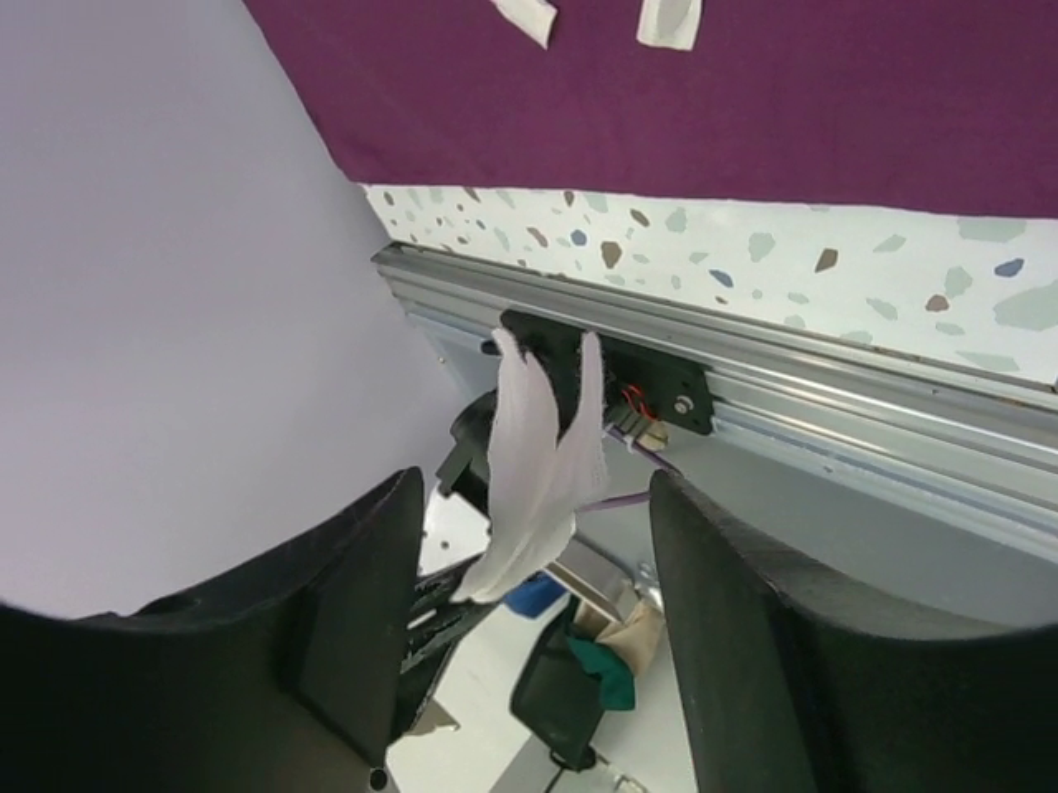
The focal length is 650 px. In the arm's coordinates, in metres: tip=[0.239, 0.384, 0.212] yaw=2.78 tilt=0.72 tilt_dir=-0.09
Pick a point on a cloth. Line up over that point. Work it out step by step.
Cloth: at (898, 103)
Where the gripper would land: (552, 466)
Offset right in the picture ≈ 0.001 m
Offset up in the picture ≈ -0.007 m, after correcting for the viewing angle (in raw pixels, the point is above the landing spot)
Picture right, in the arm's axes = (cos(yaw), sin(yaw)) = (cos(2.78), sin(2.78)) = (-0.935, 0.354)
Picture up, in the arm's axes = (-sin(yaw), cos(yaw)) = (-0.354, -0.935)
Move = offset right * picture right + offset up * picture up = 0.001 * (-0.935, 0.354) + (-0.007) * (-0.354, -0.935) = (0.002, 0.007) m
New position = tip + move = (0.239, 0.384) + (0.002, 0.007) = (0.241, 0.391) m
Length of the move = sqrt(0.002^2 + 0.007^2) = 0.007 m
Already lined up (within 0.02 m)? 0.007 < 0.02, so yes
